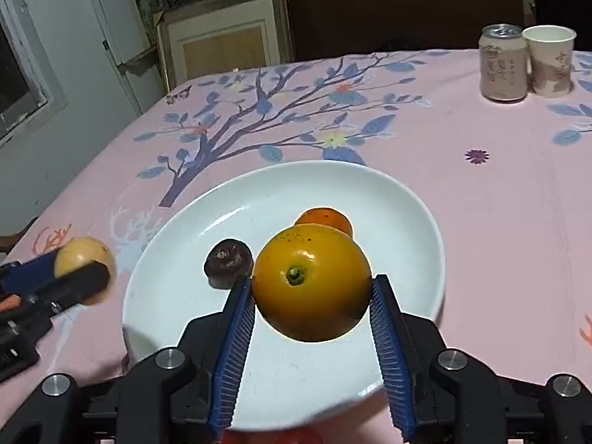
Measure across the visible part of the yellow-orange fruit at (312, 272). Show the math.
True span ~ 3.7 cm
Edges: (302, 341), (320, 223)
Span in pixels = sqrt((320 - 302)**2 + (341 - 223)**2) = 119 px
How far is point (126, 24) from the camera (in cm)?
146.1
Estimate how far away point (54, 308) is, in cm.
15.7
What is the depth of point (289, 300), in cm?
10.8
